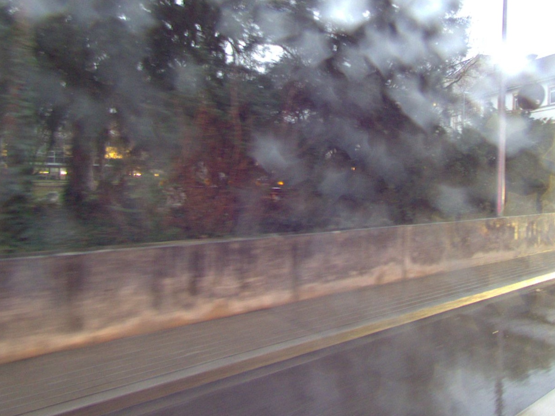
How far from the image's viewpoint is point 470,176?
40.9ft

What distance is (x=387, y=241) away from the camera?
6437 mm

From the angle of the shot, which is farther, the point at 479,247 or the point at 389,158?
the point at 389,158

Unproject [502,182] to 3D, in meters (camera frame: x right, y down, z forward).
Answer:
(5.88, -0.63, 11.77)

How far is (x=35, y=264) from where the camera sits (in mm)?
6713

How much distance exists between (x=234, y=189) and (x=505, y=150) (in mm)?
8726

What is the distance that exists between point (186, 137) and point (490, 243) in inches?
224

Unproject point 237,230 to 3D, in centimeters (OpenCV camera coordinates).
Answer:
(-60, 33, 698)

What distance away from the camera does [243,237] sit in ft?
22.7

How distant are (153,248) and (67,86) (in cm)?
697

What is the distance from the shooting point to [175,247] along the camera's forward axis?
21.3ft

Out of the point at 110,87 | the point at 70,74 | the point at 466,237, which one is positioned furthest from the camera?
the point at 70,74

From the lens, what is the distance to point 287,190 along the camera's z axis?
24.8ft

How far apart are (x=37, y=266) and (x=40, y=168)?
52.7 inches

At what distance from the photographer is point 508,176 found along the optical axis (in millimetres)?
11833

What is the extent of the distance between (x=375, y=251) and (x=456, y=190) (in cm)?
793

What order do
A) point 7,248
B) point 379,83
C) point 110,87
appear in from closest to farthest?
1. point 7,248
2. point 379,83
3. point 110,87

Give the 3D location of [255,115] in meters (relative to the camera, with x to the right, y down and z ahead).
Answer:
(-0.36, -1.48, 7.55)

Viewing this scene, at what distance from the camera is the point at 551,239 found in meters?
9.97

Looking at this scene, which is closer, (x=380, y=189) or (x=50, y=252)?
(x=50, y=252)

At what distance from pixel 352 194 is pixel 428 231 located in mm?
2376

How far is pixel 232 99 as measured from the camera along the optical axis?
7.63 metres

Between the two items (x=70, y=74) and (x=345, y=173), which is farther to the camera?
(x=70, y=74)
